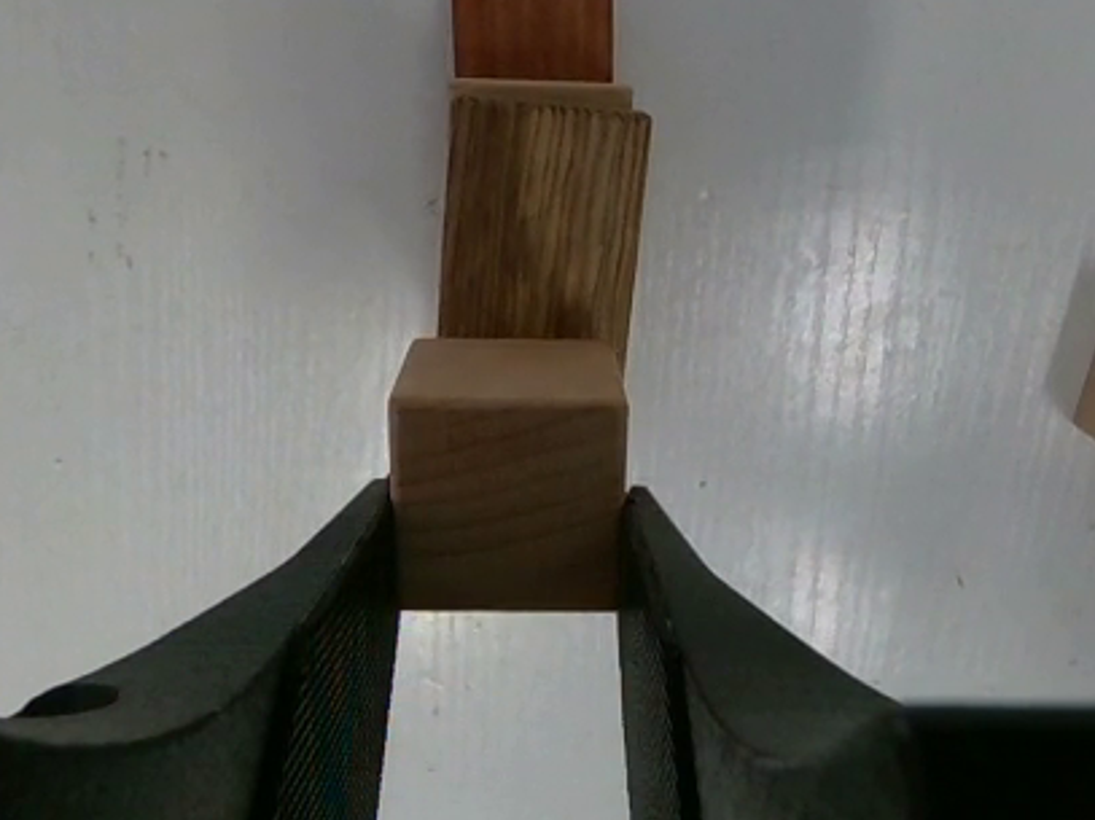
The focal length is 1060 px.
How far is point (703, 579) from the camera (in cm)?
10.7
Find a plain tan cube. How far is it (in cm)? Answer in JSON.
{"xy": [507, 426], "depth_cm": 13.3}
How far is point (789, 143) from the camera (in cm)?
21.3
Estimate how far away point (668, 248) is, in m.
0.220
